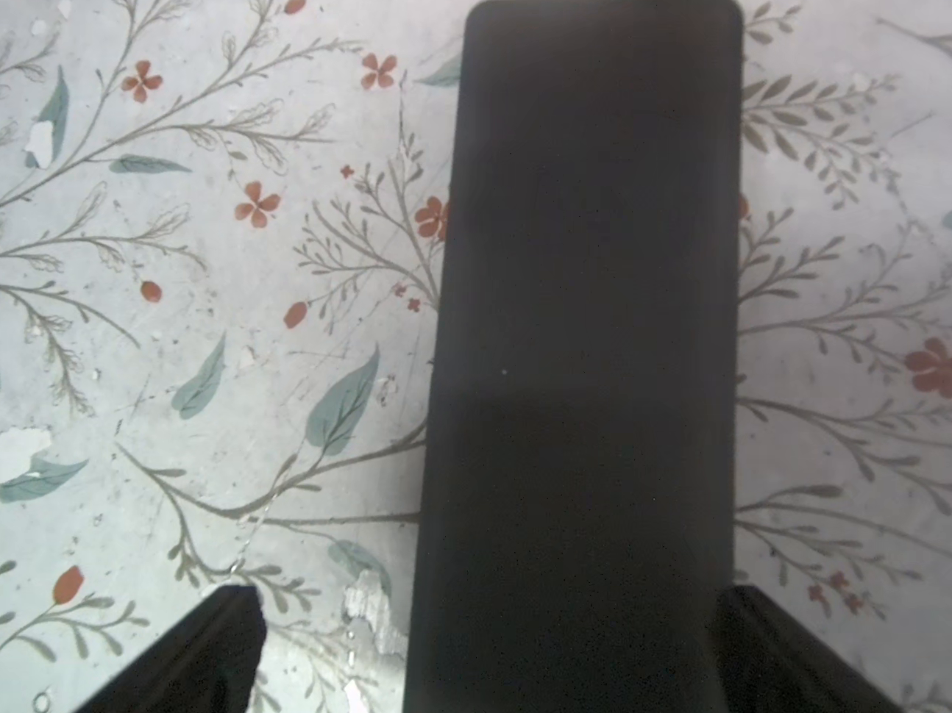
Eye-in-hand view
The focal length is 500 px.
In the left-right direction, the black case near (x=573, y=572) is displaced from the claw by 2.0cm right.
In camera coordinates, the black case near (x=573, y=572) has a depth of 11.8cm.
